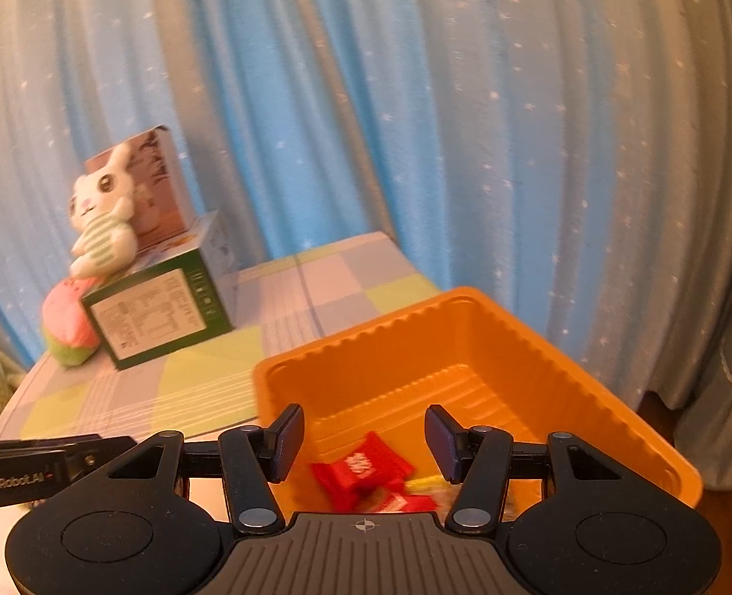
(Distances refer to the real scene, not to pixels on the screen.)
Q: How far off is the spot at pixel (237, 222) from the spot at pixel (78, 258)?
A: about 33.2 centimeters
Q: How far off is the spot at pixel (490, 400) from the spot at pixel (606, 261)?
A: about 74.1 centimeters
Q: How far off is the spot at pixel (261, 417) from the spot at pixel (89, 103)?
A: about 87.8 centimeters
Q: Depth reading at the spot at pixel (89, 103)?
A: about 59.5 centimeters
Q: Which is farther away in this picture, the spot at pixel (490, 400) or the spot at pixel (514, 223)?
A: the spot at pixel (514, 223)
